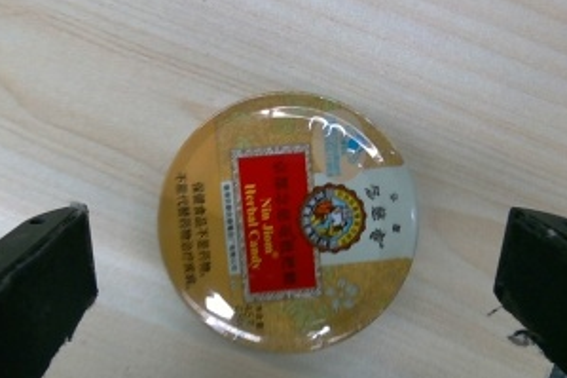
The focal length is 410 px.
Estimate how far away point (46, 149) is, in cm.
13.2
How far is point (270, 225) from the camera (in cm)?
10.9
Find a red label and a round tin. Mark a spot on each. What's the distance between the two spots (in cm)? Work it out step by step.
Red label: pixel (274, 173), depth ~ 10.8 cm
Round tin: pixel (287, 219), depth ~ 10.9 cm
Offset in the image plane ~ 1.2 cm
Depth offset = 10.9 - 10.8 = 0.1 cm
Total distance = sqrt(offset in the image plane**2 + depth offset**2) = sqrt(1.2**2 + 0.1**2) = 1.2 cm
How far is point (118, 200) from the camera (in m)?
0.134
